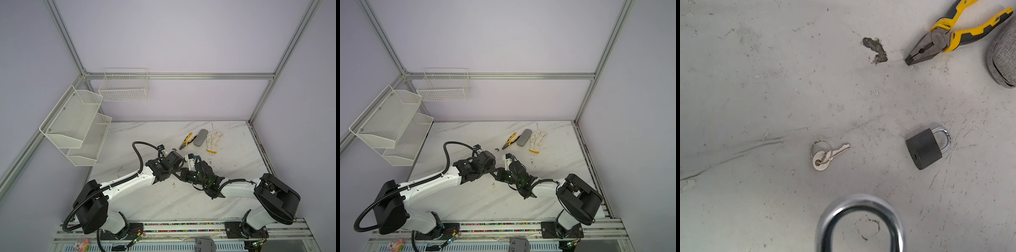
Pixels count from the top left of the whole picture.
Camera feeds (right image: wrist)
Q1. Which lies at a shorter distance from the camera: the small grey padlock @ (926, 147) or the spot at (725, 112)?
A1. the spot at (725, 112)

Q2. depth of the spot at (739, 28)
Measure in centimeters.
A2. around 23.7 centimeters

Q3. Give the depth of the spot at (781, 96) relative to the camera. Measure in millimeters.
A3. around 233 millimeters

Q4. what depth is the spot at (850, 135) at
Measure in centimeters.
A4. around 24.3 centimeters

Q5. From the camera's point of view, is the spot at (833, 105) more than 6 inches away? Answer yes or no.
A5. yes

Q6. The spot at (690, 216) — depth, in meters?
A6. around 0.192 meters

